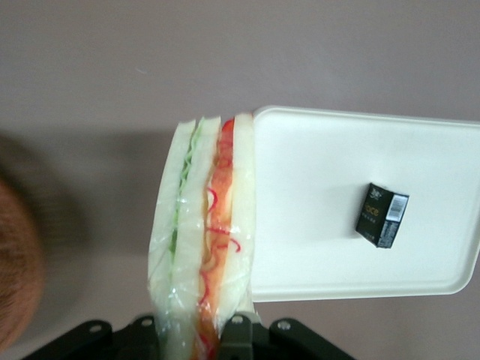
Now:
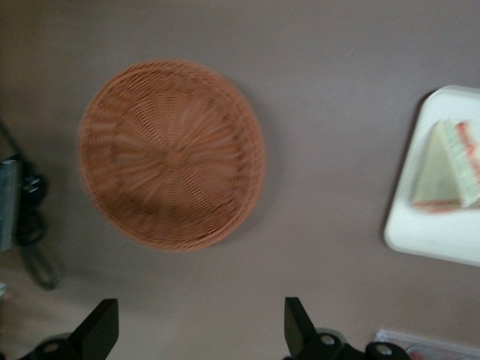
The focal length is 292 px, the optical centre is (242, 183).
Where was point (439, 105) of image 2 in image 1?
[270, 128]
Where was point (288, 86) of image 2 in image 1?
[69, 125]
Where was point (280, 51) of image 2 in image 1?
[45, 78]
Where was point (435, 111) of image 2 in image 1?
[266, 136]
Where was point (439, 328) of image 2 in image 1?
out of view
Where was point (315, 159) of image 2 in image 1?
[131, 214]
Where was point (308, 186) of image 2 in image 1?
[131, 248]
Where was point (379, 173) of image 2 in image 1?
hidden
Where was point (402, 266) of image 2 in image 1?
[266, 316]
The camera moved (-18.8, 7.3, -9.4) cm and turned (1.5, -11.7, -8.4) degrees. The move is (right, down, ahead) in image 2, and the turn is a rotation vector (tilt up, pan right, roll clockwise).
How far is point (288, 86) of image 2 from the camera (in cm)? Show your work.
Same point in image 1: (69, 125)
Lens distortion: small
Without the rotation = (69, 125) rotated by (-1.5, 11.7, 8.4) degrees = (151, 119)
Parallax in x = 151 − 288 = -137 px
Pixels from centre = 151 − 242 = -91 px
Depth = (focal length × move right − pixels from centre × move ahead) / parallax = (292 × (-18.8) − (-91) × (-9.4)) / (-137) = (-5489.6 − 855.4) / (-137) = -6345 / (-137) = 46.3 cm
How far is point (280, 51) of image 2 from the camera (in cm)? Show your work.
Same point in image 1: (45, 78)
Lens distortion: small
Without the rotation = (45, 78) rotated by (-1.5, 11.7, 8.4) degrees = (138, 76)
Parallax in x = 138 − 280 = -142 px
Pixels from centre = 138 − 242 = -104 px
Depth = (focal length × move right − pixels from centre × move ahead) / parallax = (292 × (-18.8) − (-104) × (-9.4)) / (-142) = (-5489.6 − 977.6) / (-142) = -6467.2 / (-142) = 45.5 cm
